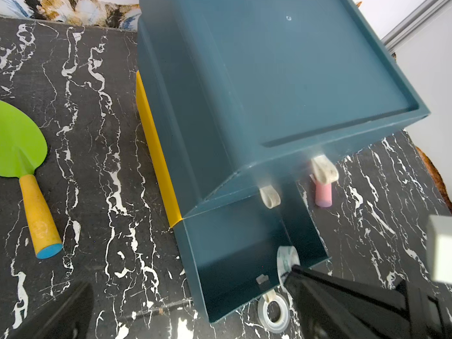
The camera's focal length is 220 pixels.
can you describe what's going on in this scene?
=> a big dark blue box-like piece with a yellow strip along its side sits on a black surface with white marbled streaks, and there's an open compartment at its lower end. a green tool with a yellow handle lies off to the left. dark gripper parts poke in at the bottom of the view.
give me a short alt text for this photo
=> a dark blue box-like object with an open compartment on a black and white marbled surface, seen from a gripper's camera.
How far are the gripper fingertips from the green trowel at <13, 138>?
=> about 32.2 cm
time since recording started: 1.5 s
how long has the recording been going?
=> 1.5 seconds
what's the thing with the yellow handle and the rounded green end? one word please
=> trowel
